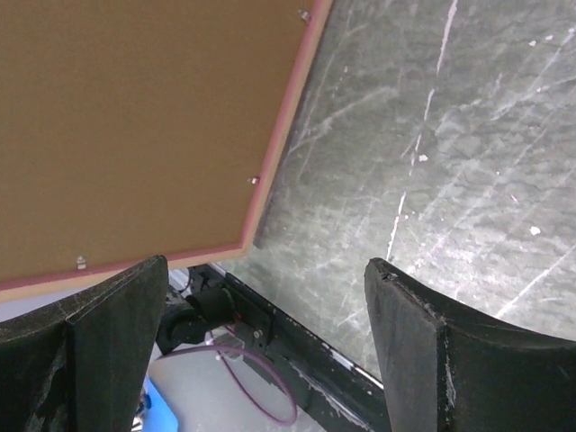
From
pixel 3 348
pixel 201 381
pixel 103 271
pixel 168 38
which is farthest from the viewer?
pixel 201 381

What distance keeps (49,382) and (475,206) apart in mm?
348

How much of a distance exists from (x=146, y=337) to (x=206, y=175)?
1.075ft

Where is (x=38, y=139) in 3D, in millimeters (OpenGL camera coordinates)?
(-200, 62, -307)

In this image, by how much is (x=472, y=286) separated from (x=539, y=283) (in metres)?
0.054

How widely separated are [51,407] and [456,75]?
36.6 centimetres

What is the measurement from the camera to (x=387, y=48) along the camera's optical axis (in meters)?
0.381

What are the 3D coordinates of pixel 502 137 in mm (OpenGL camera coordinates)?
(177, 65, -323)

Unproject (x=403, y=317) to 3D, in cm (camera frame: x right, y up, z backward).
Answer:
(3.0, -2.6, -10.1)

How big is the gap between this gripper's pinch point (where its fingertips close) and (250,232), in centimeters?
38.1

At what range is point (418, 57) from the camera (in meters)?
0.362

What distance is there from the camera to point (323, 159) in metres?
0.457

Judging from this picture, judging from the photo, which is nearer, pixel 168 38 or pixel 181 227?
pixel 168 38

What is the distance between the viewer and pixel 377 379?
452mm

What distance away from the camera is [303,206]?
49.0cm

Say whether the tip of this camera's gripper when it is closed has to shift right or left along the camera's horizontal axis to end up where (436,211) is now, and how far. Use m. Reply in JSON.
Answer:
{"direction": "right", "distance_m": 0.149}

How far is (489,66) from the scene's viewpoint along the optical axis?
32.2 centimetres

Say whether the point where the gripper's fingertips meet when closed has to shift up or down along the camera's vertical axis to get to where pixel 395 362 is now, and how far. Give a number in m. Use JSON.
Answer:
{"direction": "down", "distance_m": 0.023}

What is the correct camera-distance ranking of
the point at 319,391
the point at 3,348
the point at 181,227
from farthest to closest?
the point at 319,391 > the point at 181,227 > the point at 3,348

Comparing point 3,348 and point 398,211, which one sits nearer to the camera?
point 3,348

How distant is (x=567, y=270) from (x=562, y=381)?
317 mm

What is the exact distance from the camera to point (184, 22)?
333mm

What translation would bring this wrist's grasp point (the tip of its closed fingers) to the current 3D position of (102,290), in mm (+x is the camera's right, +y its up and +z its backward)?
(-42, -2, 45)

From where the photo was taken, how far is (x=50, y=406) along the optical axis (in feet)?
0.238

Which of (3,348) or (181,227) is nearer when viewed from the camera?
(3,348)

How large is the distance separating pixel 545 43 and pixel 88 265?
1.482ft

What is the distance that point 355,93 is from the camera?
1.356 ft
